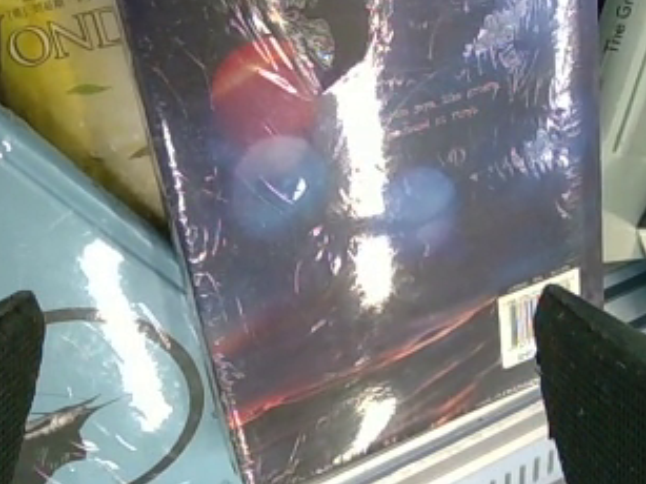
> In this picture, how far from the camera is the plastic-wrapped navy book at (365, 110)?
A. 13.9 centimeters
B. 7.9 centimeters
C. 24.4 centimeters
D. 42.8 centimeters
C
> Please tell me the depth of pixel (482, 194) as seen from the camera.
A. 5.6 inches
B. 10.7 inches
B
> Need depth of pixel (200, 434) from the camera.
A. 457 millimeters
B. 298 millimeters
B
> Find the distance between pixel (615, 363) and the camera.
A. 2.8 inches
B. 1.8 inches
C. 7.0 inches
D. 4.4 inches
D
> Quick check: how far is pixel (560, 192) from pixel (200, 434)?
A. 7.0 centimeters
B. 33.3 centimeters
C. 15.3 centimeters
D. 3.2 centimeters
C
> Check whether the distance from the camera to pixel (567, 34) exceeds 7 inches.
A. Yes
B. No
A
